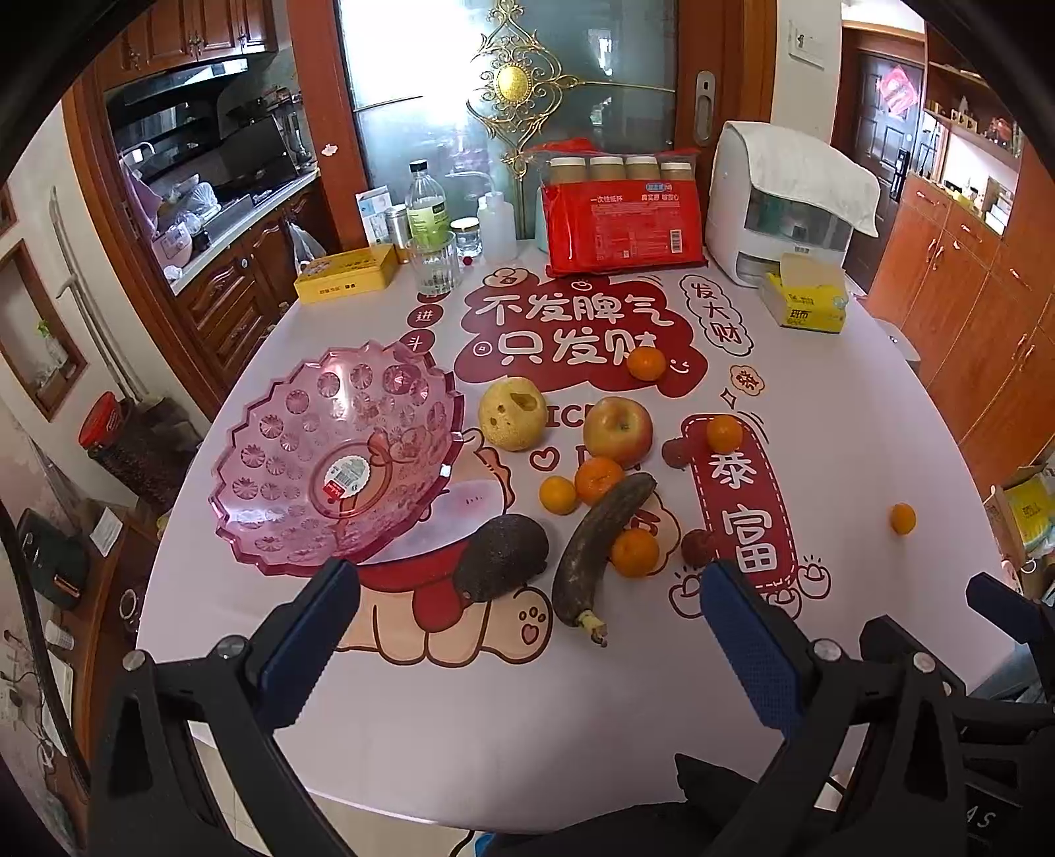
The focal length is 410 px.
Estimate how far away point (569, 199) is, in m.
0.524
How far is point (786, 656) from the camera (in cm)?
6.3
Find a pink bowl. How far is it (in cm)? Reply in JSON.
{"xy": [331, 465], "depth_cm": 40.9}
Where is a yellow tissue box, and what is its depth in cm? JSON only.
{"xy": [368, 269], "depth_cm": 61.1}
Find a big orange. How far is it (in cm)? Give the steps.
Position in the image: (595, 474)
Edge pixels: (577, 493), (613, 460)
Apparent size = sqrt((613 - 577)^2 + (493 - 460)^2) = 49 px
True size ≈ 4.3 cm
Distance from the camera = focal length * true size / apparent size = 410 * 4.3 / 49 = 36.0 cm
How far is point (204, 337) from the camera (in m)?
1.079
